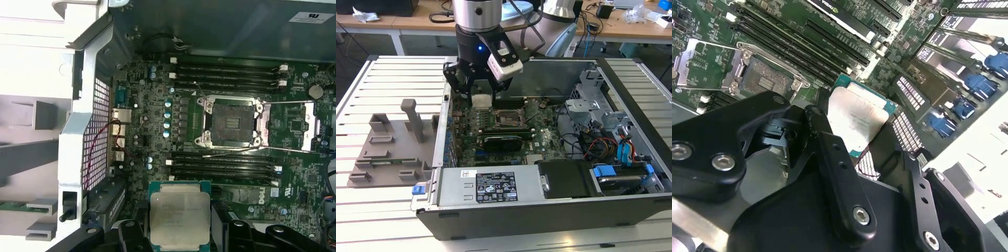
The case wall at pixel [79, 131] is how far from the point at [115, 203], in meters? Roughly is fine.
0.11 m
how much behind the cpu at pixel [179, 217] is the open socket at pixel [231, 123]
In meters, please. Roughly is fine.
0.15 m
Can you tell how far the case wall at pixel [79, 131] is from the camera, in meters? Roughly is fine.
0.14 m
How far is the open socket at pixel [231, 123] located from the cpu at pixel [179, 217], in meters? Roughly is fine.
0.18 m
Compared with the point at [107, 236], is the point at [128, 202] closer to the camera?
no
So which is further, the point at [286, 146] or the point at [115, 203]?
the point at [286, 146]
What is the distance between the camera and the point at [113, 193], in meters? Roughly is fine.
0.23 m
